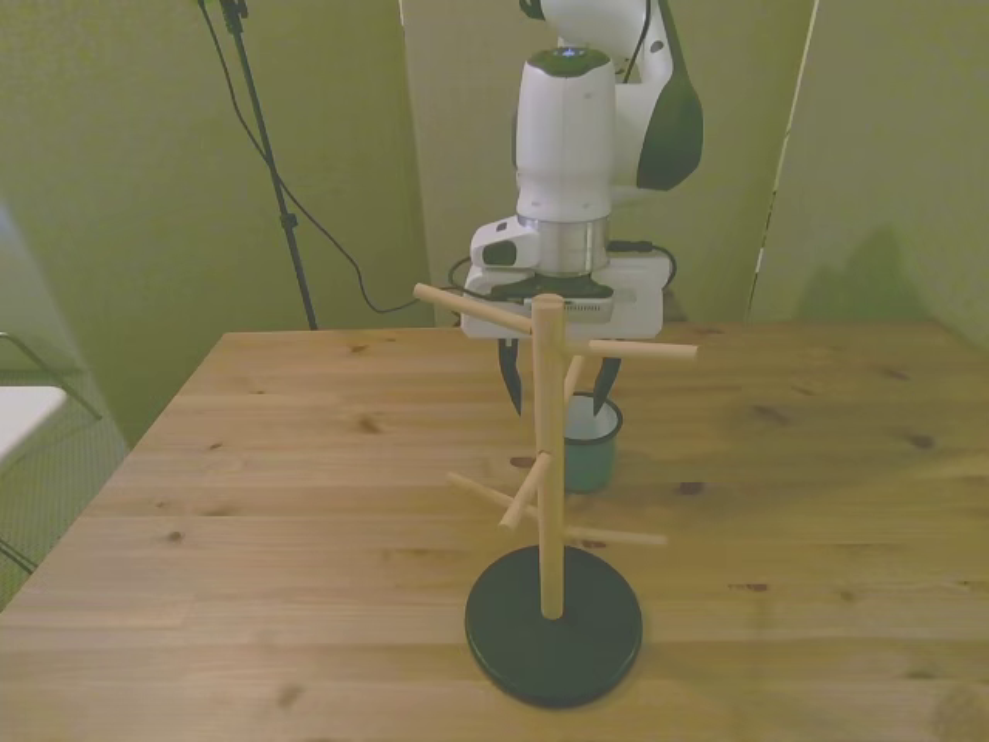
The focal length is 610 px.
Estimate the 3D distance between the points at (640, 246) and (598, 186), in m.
0.080
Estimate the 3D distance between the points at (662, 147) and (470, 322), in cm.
24.1
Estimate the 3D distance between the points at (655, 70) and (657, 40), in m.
0.037
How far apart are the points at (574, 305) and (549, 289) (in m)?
0.029
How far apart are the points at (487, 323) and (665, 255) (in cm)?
18.2
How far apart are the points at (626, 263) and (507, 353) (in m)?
0.149
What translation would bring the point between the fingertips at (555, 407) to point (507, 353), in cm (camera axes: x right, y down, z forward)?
-5.4, -5.8, -4.2
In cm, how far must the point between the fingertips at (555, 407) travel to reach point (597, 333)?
10.7
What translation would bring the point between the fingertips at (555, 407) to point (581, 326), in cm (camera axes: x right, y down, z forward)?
1.9, -8.3, -6.8
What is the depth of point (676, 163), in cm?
56.4
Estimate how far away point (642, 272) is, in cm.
57.0
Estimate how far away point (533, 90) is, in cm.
49.0
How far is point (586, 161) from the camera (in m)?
0.502
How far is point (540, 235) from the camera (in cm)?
53.6
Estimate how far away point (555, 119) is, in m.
0.487
